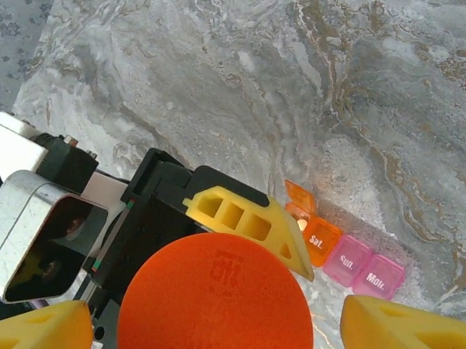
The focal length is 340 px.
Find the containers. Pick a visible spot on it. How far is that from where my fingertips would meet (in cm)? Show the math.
Where the fingertips would meet: pixel (216, 314), depth ≈ 9.3 cm
Containers: pixel (343, 252), depth ≈ 29.5 cm
Forward = object depth - fingertip depth = 29.5 - 9.3 = 20.2 cm
Right of the fingertips ≈ 11.2 cm
Down from the fingertips ≈ 2.4 cm
Straight-line distance = sqrt(forward^2 + right^2 + down^2) = sqrt(20.2^2 + 11.2^2 + 2.4^2) = 23.2 cm
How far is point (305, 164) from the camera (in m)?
0.345
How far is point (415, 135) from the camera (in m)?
0.297
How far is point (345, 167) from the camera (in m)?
0.324
